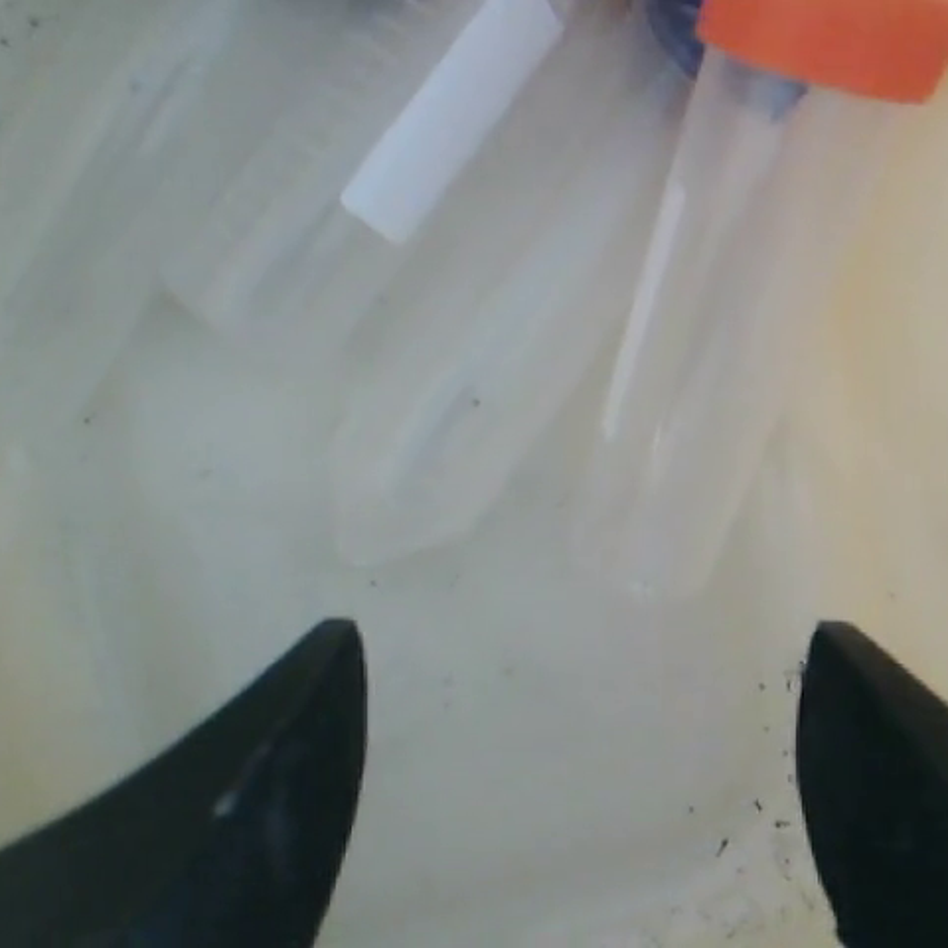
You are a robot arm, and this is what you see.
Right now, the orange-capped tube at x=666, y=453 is eight centimetres from the gripper tips.
